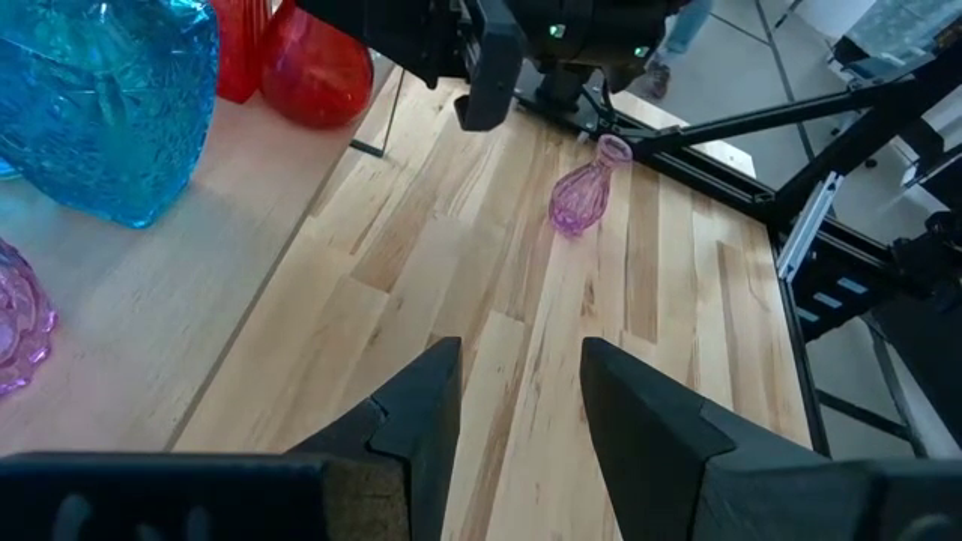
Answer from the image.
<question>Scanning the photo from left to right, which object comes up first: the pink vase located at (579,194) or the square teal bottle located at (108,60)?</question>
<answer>the square teal bottle</answer>
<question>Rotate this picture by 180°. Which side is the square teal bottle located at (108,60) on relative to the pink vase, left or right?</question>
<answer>right</answer>
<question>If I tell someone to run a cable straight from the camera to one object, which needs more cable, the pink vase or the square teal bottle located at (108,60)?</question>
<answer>the pink vase</answer>
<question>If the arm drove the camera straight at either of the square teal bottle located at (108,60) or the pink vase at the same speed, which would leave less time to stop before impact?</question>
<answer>the square teal bottle</answer>
